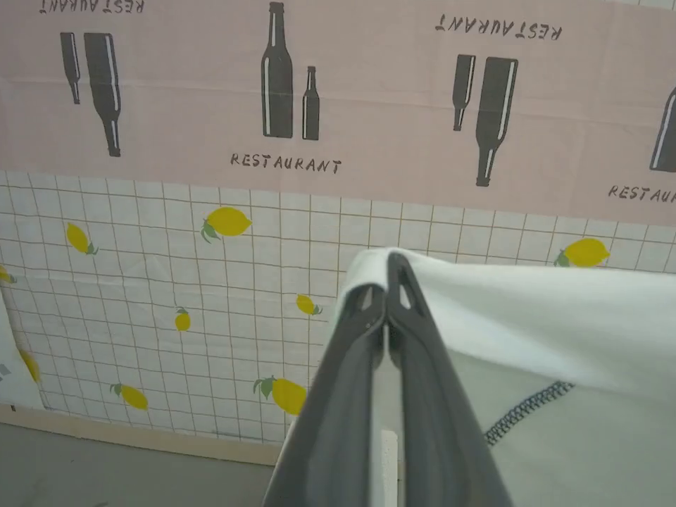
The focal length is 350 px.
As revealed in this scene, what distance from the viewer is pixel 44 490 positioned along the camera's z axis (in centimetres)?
74.3

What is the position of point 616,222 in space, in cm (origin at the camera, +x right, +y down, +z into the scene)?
(44.2, -5.0, 50.4)

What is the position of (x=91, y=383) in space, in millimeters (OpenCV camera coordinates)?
(-523, 275, 777)

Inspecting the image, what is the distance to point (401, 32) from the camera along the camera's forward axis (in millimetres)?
463

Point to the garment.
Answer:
(593, 316)

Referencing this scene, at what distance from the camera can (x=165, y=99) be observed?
1.785 ft

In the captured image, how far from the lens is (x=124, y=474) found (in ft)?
2.55

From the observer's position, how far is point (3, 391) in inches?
32.60

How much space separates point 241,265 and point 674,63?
737 mm

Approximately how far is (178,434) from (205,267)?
423 mm

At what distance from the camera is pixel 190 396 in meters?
0.75

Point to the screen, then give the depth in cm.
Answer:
(156, 282), 66.2 cm

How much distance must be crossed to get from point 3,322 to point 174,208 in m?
0.48

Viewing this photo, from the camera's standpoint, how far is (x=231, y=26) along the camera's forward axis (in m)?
0.49

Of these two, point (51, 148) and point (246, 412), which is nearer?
point (51, 148)

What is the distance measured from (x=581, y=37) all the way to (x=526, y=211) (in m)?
0.25

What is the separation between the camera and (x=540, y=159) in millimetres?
492

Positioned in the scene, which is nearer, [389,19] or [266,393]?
[389,19]
